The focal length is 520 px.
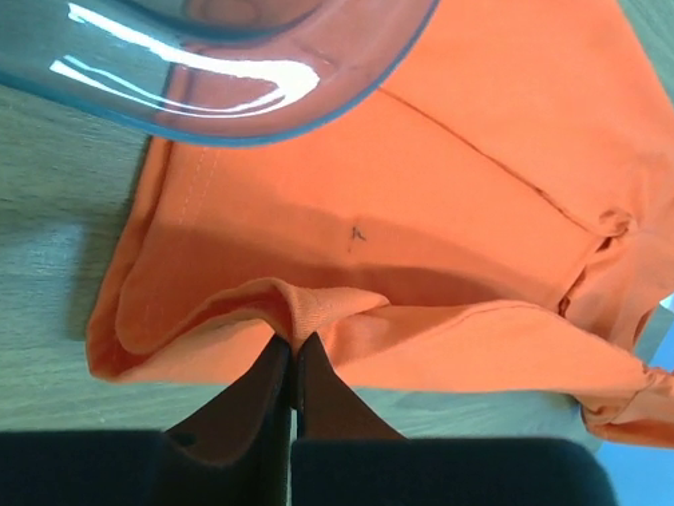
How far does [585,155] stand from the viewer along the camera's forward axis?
0.334 metres

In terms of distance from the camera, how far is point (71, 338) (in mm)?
174

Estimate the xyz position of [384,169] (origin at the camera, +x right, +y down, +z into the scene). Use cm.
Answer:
(2.1, -3.7, 23.3)

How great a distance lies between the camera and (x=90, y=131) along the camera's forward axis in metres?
0.152

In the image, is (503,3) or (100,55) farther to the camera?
(503,3)

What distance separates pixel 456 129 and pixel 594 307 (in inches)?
10.79

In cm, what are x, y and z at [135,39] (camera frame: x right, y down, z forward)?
(-2.7, -2.9, 7.0)

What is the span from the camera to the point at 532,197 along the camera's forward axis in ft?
1.056

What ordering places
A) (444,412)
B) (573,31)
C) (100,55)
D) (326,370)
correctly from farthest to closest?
(444,412) → (573,31) → (326,370) → (100,55)

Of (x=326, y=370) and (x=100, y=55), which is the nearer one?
(x=100, y=55)

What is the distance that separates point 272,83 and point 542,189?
0.269 m

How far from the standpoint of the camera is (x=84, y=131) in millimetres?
151

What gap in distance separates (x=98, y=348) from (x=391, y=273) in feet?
0.466

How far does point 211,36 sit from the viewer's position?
0.078 m

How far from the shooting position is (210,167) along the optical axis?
0.178m

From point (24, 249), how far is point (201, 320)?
0.195ft

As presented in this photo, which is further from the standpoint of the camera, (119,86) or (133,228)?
(133,228)

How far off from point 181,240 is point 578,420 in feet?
1.881

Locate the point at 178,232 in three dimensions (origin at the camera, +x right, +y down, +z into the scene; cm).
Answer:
(-5.5, -0.7, 18.0)

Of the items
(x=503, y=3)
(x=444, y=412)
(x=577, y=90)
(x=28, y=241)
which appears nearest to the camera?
(x=28, y=241)

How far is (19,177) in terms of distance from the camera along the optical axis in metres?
0.145

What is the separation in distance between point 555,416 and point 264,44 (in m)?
0.558

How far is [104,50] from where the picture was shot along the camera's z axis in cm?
6.8
